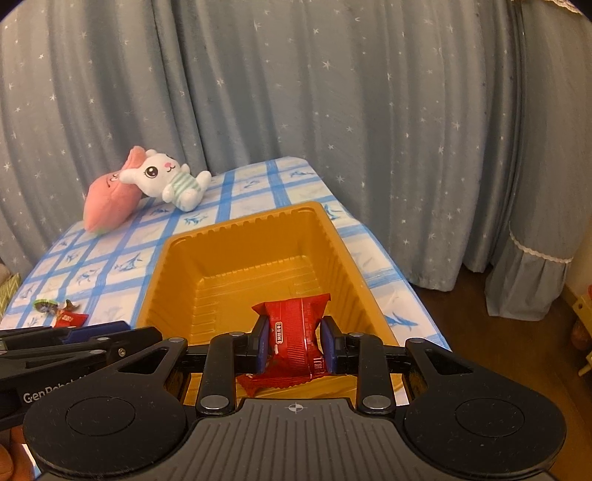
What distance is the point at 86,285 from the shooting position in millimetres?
400

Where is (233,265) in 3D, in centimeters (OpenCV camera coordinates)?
(-8.3, 1.3, 36.7)

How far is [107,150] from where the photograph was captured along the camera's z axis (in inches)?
26.59

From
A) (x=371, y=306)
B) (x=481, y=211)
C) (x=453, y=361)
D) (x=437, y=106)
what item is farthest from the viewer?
(x=481, y=211)

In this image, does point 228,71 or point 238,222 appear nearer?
point 238,222

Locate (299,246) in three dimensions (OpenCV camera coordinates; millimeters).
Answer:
(6, -13, 368)

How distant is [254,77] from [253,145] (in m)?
0.206

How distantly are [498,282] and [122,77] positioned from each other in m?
1.644

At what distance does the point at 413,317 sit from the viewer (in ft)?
0.850

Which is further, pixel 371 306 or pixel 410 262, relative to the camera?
pixel 410 262

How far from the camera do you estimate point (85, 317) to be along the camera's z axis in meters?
0.331

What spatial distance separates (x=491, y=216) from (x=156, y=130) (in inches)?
52.13

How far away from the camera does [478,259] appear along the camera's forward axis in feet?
3.801

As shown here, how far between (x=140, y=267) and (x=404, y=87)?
2.999 ft

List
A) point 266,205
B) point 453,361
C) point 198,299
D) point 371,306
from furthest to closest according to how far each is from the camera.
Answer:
point 266,205 > point 198,299 > point 371,306 > point 453,361

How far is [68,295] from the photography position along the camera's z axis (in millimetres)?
387

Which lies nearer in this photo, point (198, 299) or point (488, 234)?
point (198, 299)

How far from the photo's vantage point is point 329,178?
86.4cm

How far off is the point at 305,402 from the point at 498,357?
123.2 cm

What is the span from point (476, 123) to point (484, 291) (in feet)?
2.692

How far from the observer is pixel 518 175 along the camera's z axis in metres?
0.838

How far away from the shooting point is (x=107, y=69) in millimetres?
549

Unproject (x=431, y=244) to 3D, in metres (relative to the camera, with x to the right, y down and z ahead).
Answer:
(0.578, -0.053, 1.080)
